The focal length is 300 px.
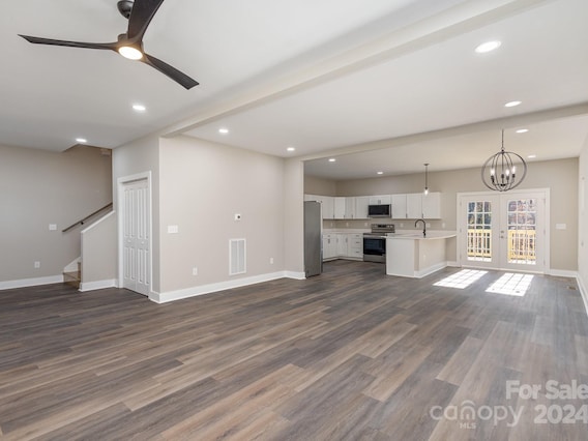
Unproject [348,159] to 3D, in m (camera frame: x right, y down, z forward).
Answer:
(1.26, -1.42, 7.17)

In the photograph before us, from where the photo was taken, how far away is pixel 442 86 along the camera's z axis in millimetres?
3307

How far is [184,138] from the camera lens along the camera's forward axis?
5.11 m

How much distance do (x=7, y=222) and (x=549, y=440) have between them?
322 inches

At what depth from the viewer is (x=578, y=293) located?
5569 millimetres

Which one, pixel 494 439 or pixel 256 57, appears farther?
pixel 256 57

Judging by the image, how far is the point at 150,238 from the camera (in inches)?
197

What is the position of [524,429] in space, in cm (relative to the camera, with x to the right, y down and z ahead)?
(146, 132, 199)

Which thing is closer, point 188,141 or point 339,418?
point 339,418

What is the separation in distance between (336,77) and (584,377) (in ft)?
11.0

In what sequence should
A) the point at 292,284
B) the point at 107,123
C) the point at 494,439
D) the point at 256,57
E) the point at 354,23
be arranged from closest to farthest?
the point at 494,439 → the point at 354,23 → the point at 256,57 → the point at 107,123 → the point at 292,284

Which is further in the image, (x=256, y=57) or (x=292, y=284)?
(x=292, y=284)

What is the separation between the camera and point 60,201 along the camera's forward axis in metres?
6.36

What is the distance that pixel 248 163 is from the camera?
6199 mm

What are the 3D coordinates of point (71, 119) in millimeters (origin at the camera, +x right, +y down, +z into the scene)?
(-3219, -1461, 4247)

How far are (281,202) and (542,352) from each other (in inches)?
199

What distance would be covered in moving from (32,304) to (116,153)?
9.99 ft

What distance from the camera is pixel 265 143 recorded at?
565cm

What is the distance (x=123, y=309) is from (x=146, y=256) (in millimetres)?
1044

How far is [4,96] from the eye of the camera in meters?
3.42

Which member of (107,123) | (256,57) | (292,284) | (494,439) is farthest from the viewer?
(292,284)

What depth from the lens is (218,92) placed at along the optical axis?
11.3 ft

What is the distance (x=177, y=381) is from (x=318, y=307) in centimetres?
245
